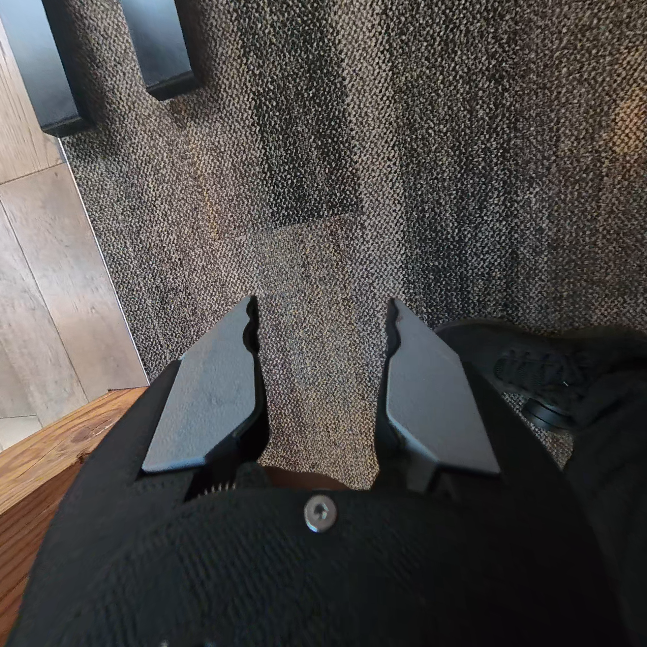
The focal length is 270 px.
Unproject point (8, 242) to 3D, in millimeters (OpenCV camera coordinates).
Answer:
(-594, -153, 513)

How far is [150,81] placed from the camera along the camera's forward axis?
0.37 metres

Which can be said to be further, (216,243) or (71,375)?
(71,375)

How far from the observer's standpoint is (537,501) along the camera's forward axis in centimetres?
5.5

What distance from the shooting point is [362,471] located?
53.7cm

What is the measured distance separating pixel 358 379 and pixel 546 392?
265mm

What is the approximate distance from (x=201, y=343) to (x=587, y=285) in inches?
20.41

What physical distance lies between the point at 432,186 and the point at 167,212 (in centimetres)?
42.0

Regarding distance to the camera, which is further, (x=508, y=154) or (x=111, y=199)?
(x=111, y=199)

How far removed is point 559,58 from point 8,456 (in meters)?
0.89

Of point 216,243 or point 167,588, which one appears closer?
point 167,588

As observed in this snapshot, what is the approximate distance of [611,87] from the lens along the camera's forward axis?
32.9 centimetres

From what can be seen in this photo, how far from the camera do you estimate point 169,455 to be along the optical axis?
63 mm

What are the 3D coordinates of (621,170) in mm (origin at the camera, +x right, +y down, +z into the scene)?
(383, -197, 349)

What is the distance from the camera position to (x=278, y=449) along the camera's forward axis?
0.56m

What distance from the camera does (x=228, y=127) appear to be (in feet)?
1.33

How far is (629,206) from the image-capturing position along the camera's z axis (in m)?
0.36
